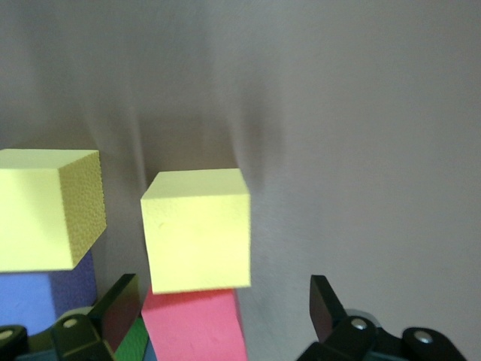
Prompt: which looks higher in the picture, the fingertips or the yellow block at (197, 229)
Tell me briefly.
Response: The yellow block at (197, 229) is higher in the picture.

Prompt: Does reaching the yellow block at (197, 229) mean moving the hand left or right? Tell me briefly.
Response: Left, as far as I can tell.

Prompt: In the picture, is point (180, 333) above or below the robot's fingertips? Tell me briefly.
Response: Point (180, 333) appears below the robot's fingertips in the picture.

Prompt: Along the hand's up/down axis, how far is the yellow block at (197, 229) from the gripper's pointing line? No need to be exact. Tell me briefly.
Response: Offset is 4 cm up.

